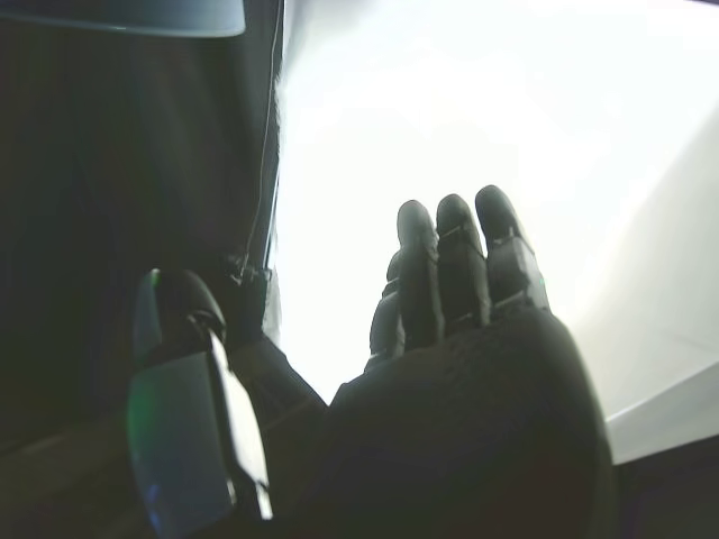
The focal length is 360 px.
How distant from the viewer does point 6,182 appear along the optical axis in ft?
1.757

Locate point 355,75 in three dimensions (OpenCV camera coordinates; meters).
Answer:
(-0.031, -0.224, 0.396)

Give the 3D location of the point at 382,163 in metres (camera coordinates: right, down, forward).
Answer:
(0.000, -0.129, 0.415)

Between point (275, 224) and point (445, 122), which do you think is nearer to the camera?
point (445, 122)

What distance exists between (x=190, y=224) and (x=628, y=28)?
0.694 meters

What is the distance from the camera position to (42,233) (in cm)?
58.4

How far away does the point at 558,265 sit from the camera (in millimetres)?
317

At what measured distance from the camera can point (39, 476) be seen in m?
1.573

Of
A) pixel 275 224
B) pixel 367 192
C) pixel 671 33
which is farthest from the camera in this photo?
pixel 275 224

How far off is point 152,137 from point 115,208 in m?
0.143

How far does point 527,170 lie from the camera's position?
1.010 ft

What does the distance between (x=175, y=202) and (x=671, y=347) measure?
29.49 inches

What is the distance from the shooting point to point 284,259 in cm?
65.4

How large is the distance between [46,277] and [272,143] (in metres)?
0.491

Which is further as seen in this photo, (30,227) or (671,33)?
(30,227)

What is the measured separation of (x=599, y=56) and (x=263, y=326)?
803 mm

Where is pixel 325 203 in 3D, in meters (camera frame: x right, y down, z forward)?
(-0.083, -0.100, 0.513)

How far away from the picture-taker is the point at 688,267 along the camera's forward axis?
0.828ft

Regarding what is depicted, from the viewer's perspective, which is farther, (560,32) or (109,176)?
(109,176)

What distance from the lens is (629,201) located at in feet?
0.868

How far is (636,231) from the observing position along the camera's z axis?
0.268 m

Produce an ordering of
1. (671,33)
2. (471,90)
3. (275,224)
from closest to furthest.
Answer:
(671,33) < (471,90) < (275,224)

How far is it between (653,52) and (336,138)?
329 millimetres
